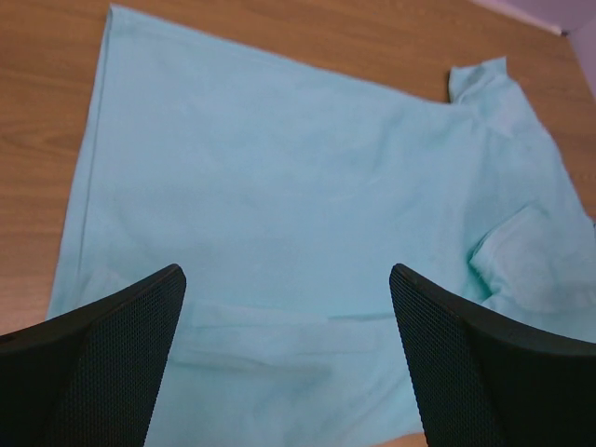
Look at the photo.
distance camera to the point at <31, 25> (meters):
0.264
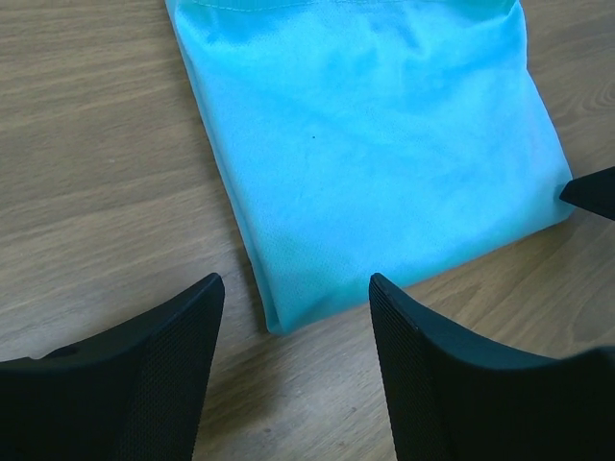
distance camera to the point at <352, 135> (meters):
0.197
